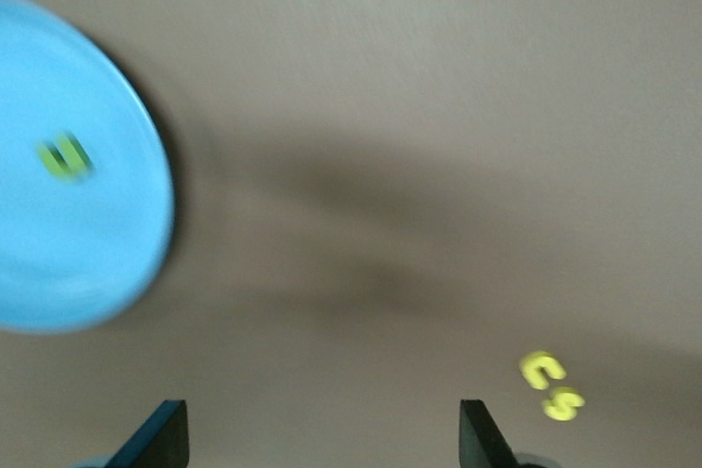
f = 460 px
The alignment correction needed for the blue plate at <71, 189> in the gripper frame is 16.7 cm to the left and 8.0 cm up.
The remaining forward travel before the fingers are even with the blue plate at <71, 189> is 12.9 cm.
